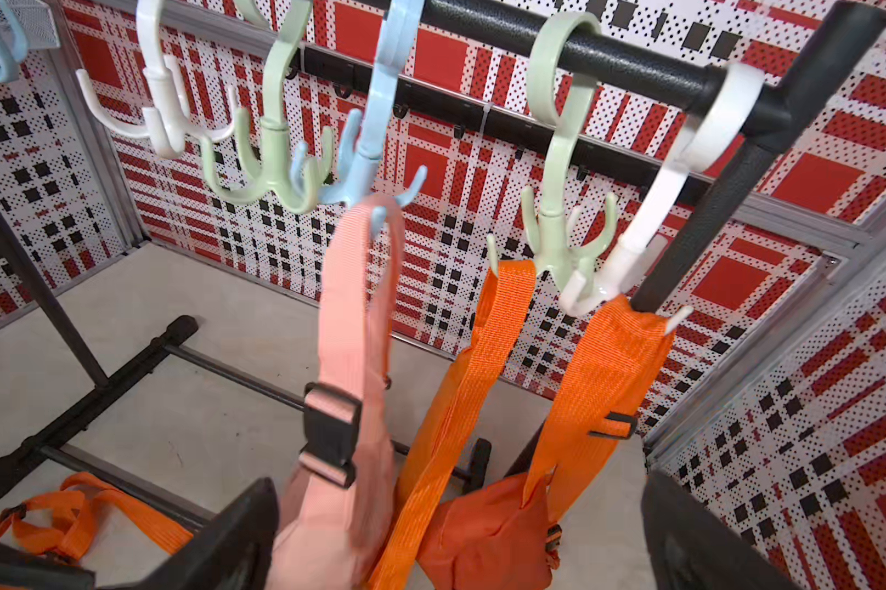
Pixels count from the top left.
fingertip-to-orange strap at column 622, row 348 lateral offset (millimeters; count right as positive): +96
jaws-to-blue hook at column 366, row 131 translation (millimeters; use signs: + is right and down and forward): [-47, -72, +146]
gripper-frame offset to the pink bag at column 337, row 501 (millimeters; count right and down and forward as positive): [-82, +151, +107]
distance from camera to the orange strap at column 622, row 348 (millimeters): 211
